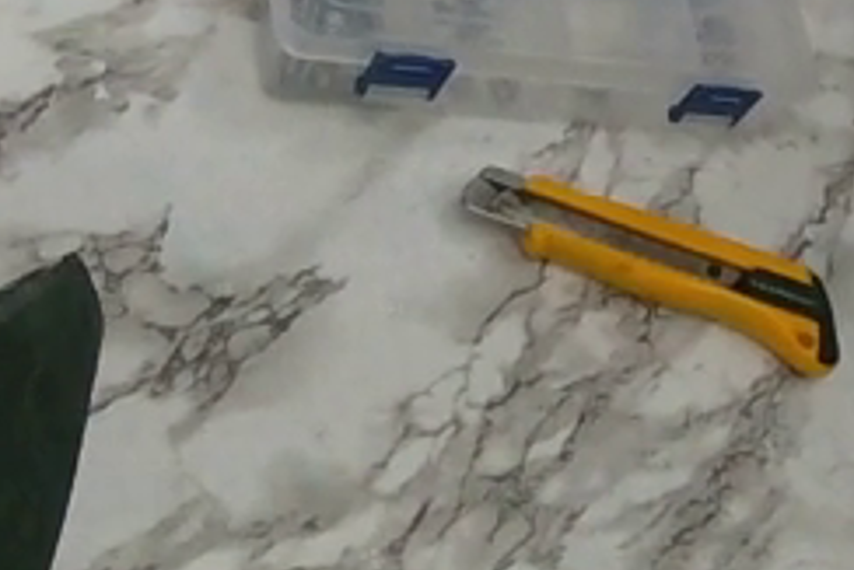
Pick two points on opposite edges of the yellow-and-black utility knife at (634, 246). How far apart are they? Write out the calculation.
True size: about 13.7 cm
Endpoints: (477, 178), (834, 333)
Size in the image = sqrt((834 - 477)^2 + (333 - 178)^2) = 389 px
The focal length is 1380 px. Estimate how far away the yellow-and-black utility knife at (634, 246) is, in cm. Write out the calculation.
Distance = focal length * true size / size in the image = 1380 * 13.7 / 389 = 48.6 cm
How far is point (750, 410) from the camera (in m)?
0.473
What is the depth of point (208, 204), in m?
0.426
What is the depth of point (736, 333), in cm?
48.7
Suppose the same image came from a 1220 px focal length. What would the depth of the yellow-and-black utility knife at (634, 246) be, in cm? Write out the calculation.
Distance = focal length * true size / size in the image = 1220 * 13.7 / 389 = 43.0 cm
